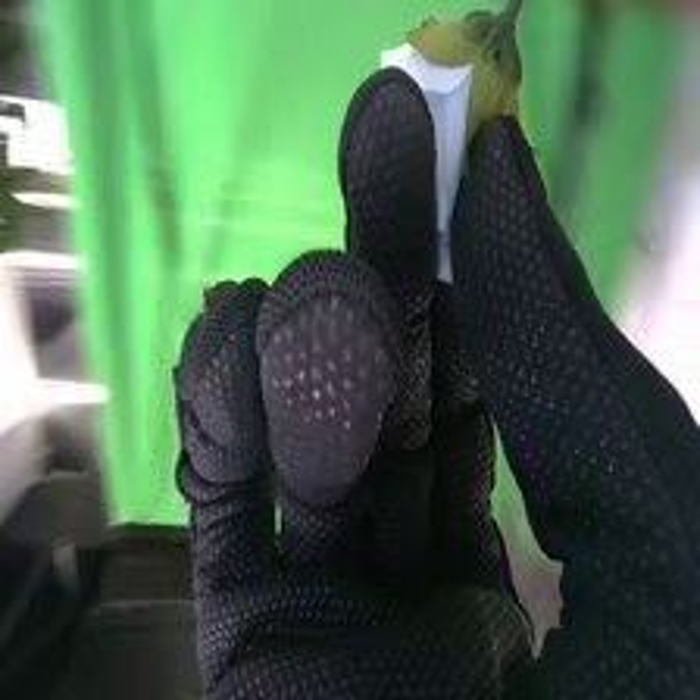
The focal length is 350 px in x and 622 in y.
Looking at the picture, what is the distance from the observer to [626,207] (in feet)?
4.142

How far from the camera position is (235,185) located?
107.0cm

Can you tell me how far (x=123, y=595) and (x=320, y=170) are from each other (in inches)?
75.09

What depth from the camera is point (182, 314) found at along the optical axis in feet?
3.679

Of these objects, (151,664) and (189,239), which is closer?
(189,239)

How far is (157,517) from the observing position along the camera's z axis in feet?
4.147

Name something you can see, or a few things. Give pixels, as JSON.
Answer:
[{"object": "flower", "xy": [498, 79]}]

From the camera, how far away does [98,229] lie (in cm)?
102.7

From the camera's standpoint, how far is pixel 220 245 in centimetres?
109.8

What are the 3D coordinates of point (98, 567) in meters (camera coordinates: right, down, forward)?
(-1.589, 0.770, 2.180)

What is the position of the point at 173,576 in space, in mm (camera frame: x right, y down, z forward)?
(-1060, 759, 2066)

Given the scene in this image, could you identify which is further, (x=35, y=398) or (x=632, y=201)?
(x=35, y=398)

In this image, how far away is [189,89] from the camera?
0.997 m

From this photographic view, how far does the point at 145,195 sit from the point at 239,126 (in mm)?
299

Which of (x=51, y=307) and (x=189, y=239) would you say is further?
(x=51, y=307)

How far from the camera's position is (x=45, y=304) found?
337.1cm

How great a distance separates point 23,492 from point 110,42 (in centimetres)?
264.4

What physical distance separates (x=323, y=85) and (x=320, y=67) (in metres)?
0.031
